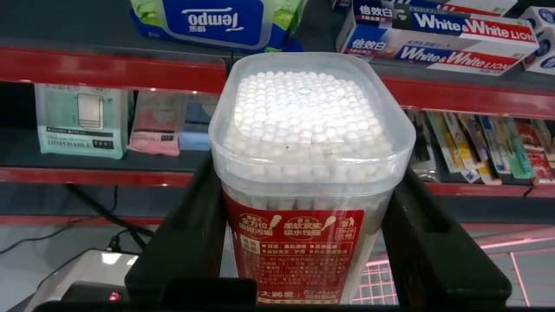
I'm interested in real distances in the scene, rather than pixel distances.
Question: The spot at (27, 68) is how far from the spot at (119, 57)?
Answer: 10.1 centimetres

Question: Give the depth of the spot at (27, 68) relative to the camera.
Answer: 31.5 centimetres

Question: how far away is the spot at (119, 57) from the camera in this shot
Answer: 31.5 centimetres

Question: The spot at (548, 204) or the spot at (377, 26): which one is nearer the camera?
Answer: the spot at (377, 26)

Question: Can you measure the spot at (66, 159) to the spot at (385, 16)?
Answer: 72.9 centimetres

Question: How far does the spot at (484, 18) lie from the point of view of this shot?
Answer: 33.2 centimetres

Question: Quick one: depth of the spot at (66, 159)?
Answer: 67.5 centimetres

